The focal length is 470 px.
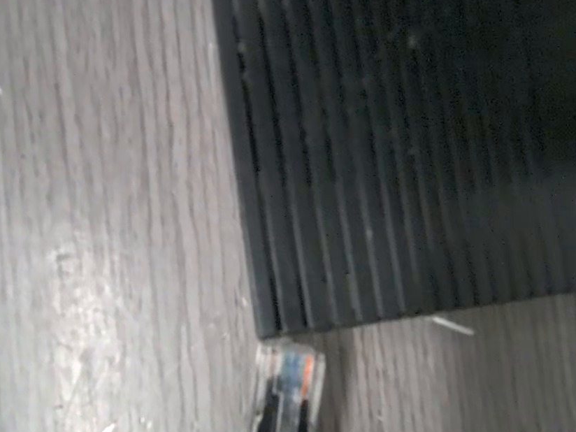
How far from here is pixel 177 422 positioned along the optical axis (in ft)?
0.310

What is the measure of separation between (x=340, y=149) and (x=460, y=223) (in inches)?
1.01

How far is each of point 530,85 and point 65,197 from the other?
9.8 centimetres

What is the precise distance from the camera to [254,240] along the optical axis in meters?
0.088

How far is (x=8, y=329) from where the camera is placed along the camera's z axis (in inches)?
3.90

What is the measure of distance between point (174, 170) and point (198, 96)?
0.055 ft

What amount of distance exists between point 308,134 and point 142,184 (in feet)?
0.130

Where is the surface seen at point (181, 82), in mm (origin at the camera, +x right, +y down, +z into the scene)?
(-24, -27, 110)

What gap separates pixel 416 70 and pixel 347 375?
2.30 inches

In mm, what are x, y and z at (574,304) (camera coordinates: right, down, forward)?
(61, 18, 100)

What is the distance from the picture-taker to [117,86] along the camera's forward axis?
0.362ft

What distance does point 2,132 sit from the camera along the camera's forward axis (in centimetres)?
10.8

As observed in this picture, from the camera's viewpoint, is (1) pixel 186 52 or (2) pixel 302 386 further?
(1) pixel 186 52

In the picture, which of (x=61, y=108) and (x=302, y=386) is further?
(x=61, y=108)

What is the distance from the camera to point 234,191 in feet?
0.345

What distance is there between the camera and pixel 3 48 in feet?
0.368

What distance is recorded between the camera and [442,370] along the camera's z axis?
97 millimetres

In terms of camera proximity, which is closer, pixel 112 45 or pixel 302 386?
pixel 302 386

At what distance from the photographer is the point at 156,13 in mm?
114

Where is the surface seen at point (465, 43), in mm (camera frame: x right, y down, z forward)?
(34, -30, 96)
